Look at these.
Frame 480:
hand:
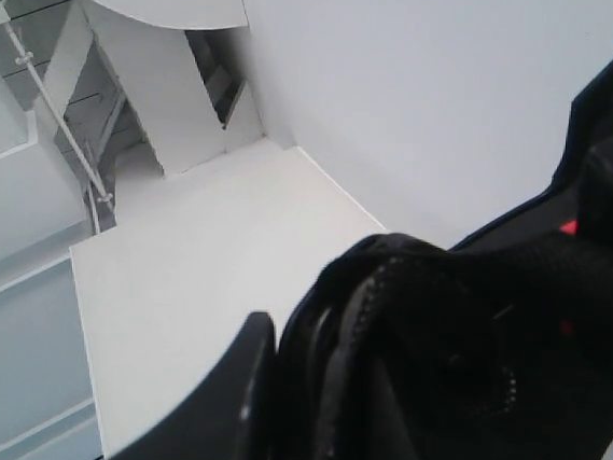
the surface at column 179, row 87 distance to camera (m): 1.63
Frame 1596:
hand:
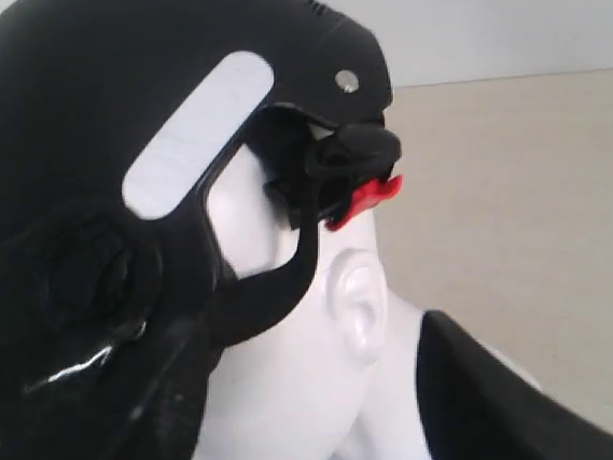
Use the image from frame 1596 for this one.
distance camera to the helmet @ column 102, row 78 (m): 0.18
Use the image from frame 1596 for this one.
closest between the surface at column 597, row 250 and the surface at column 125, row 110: surface at column 125, row 110
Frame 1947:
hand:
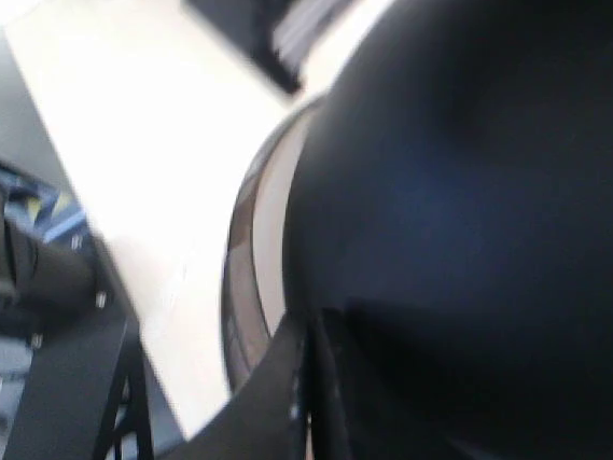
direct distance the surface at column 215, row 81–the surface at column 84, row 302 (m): 0.28
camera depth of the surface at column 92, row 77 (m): 0.66
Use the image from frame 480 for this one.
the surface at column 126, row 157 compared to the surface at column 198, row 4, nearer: surface at column 198, row 4
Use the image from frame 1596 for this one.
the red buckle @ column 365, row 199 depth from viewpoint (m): 0.20
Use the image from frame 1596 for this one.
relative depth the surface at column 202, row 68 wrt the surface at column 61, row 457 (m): 0.12
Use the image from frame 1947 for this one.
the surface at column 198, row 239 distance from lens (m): 0.54
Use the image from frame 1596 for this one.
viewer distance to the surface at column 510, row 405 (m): 0.08
